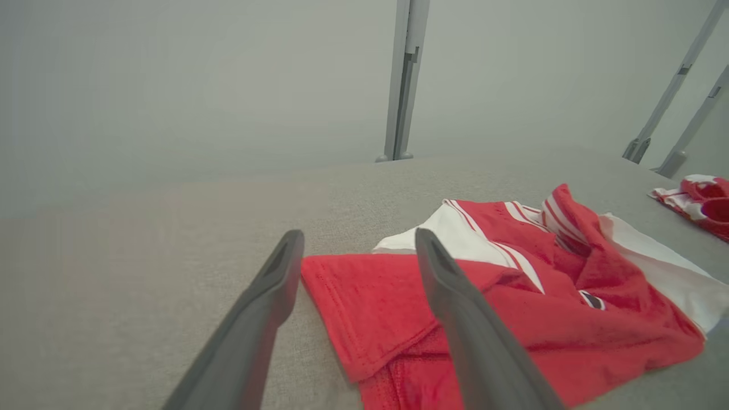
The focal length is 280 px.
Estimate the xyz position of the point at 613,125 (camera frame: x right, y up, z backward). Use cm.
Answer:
(87.8, 32.9, -95.3)

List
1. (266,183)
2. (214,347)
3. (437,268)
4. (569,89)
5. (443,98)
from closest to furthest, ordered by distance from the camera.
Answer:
(214,347) → (437,268) → (266,183) → (443,98) → (569,89)

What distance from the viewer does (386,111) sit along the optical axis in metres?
0.714

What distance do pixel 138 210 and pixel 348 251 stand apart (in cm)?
27.7

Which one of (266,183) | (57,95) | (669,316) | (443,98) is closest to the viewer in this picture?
(669,316)

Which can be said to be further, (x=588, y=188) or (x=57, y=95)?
(x=57, y=95)

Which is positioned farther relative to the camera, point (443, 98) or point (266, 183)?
point (443, 98)

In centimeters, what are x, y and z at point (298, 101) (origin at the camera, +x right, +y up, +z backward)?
(-14.9, 26.6, -63.1)

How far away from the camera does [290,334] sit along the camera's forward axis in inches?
8.28

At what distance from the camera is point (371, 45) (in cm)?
60.9

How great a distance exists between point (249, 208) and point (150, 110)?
418mm

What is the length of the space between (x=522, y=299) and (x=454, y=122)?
692 millimetres

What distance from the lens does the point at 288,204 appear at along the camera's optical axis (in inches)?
13.73

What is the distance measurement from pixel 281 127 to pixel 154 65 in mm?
260

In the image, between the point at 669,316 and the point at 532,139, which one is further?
the point at 532,139

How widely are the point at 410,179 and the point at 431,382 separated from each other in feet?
0.941

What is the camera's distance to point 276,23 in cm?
53.4

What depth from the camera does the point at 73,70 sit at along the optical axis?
47.5 cm

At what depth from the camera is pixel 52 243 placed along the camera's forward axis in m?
0.290

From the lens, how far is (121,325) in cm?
21.1

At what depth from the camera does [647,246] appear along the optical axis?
0.238m

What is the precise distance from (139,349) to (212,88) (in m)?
0.538

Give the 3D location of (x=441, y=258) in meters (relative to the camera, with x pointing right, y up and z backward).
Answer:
(0.024, -0.013, -0.089)
